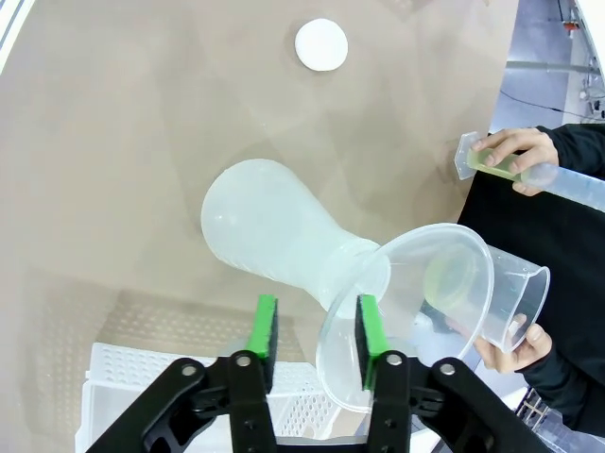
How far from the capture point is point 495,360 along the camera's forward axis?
0.33 metres

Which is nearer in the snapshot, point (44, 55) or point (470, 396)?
point (470, 396)

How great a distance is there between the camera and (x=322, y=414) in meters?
0.38

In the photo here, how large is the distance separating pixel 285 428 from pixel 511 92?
7.969 feet

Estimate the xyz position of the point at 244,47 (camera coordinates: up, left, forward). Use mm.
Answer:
(164, 53, 272)

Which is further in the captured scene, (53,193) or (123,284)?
(123,284)

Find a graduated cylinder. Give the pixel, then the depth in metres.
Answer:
(496, 162), 0.365 metres

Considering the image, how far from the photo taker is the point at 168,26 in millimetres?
234

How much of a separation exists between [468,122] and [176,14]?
16.20 inches

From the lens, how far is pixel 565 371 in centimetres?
38.9

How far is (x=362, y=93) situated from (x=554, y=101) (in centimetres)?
311.8

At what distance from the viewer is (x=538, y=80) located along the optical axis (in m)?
2.10

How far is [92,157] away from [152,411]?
234 millimetres

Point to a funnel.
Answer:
(416, 302)

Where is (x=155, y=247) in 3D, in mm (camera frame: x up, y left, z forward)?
(-14, 132, 286)

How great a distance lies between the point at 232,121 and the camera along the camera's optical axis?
28.8cm

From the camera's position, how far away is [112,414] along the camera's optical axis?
0.994 feet

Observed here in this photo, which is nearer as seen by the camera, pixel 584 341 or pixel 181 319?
pixel 181 319

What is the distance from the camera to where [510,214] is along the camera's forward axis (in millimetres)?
457
